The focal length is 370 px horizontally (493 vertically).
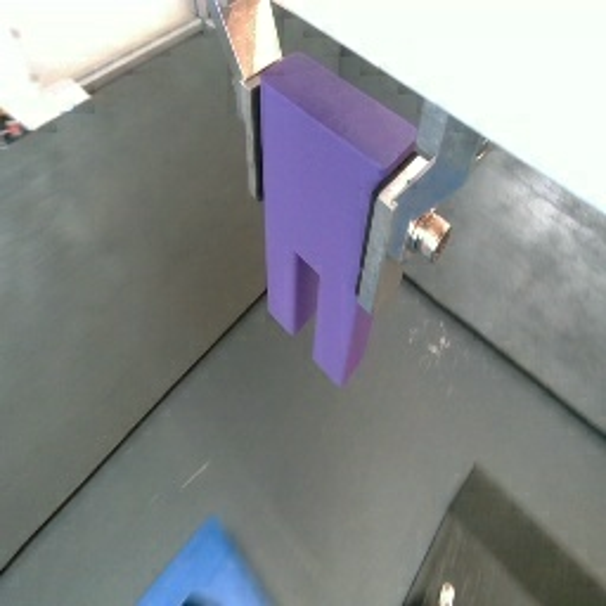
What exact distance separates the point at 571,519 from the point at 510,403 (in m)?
0.09

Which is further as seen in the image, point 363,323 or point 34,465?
point 34,465

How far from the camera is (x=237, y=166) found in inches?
15.90

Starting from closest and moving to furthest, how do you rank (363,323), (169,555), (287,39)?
(363,323)
(169,555)
(287,39)

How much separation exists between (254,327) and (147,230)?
13.4 centimetres

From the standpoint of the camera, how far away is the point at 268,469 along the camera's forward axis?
340 mm

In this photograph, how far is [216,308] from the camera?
39.4 centimetres

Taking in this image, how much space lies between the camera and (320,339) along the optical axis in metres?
0.18

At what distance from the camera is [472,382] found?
0.38 meters

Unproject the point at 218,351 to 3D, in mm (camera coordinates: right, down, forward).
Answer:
(-83, 37, 399)

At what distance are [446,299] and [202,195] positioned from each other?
10.98 inches

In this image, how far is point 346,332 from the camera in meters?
0.17

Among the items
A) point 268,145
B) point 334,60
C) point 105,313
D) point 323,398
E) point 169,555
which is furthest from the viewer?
point 334,60

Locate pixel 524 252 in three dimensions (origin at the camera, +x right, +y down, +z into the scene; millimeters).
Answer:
(234, -41, 377)

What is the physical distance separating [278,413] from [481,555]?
196 millimetres

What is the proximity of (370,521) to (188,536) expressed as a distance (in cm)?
15.6

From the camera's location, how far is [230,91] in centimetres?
39.7

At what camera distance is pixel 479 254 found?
15.65 inches

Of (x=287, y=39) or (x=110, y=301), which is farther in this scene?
(x=287, y=39)

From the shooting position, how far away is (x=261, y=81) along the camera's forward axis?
5.15 inches

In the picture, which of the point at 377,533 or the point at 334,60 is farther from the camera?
the point at 334,60

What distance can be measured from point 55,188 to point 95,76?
0.46 meters

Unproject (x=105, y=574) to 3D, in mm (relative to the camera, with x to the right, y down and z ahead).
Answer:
(-156, 165, 300)
